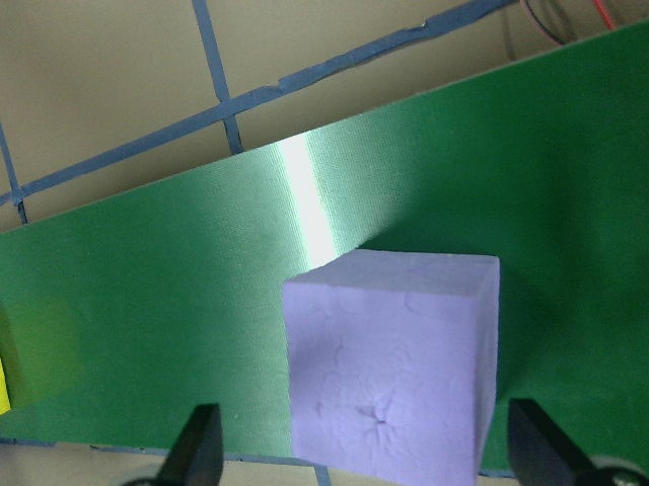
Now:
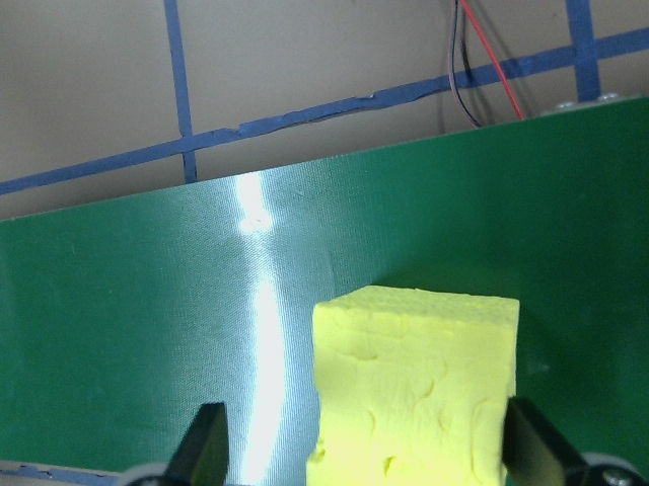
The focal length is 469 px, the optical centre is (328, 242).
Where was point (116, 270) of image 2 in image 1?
[176, 253]
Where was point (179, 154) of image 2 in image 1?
[220, 121]
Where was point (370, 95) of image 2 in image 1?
[422, 24]
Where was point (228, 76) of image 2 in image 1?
[259, 27]
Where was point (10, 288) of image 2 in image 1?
[76, 281]
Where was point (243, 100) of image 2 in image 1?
[279, 52]
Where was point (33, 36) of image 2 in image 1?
[53, 18]
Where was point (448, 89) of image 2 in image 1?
[515, 2]
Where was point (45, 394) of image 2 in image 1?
[127, 380]
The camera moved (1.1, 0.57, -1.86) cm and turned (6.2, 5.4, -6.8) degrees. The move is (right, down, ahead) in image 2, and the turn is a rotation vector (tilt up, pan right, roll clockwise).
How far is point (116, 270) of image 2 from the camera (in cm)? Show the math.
Same point in image 1: (176, 253)
Lens distortion: small
Without the rotation = (176, 253) rotated by (-6.2, -5.4, 6.8) degrees = (121, 284)
Shift in y = 284 - 270 = 14 px
Pixels from centre = 284 - 242 = 42 px
Depth = (focal length * move down - pixels from centre * move ahead) / shift = (469 * 0.57 - 42 * (-1.86)) / 14 = (267.33 - (-78.12)) / 14 = 345.45 / 14 = 24.7 cm
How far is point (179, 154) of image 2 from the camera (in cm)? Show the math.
Same point in image 1: (220, 121)
Lens distortion: small
Without the rotation = (220, 121) rotated by (-6.2, -5.4, 6.8) degrees = (188, 157)
Shift in x = 188 - 179 = 9 px, too small to triangulate
Estimated depth ~ 31.7 cm
